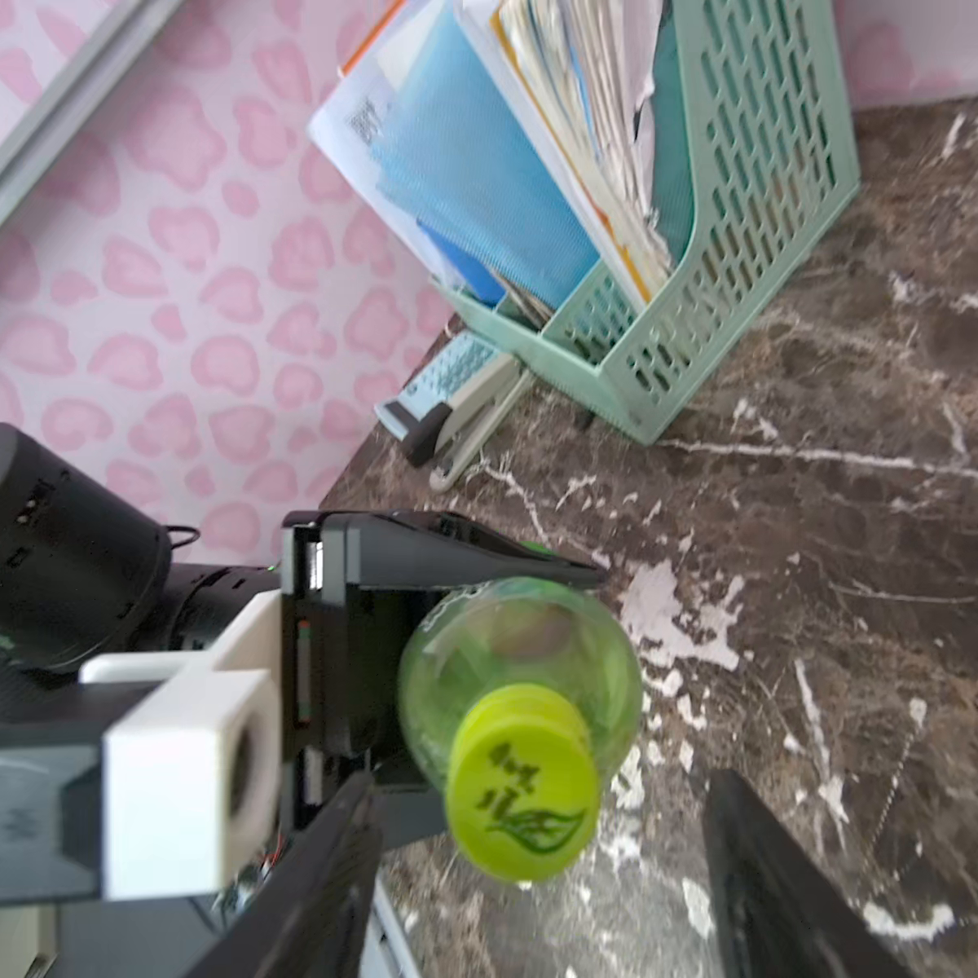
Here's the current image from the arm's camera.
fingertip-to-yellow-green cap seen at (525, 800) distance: 0.007m.
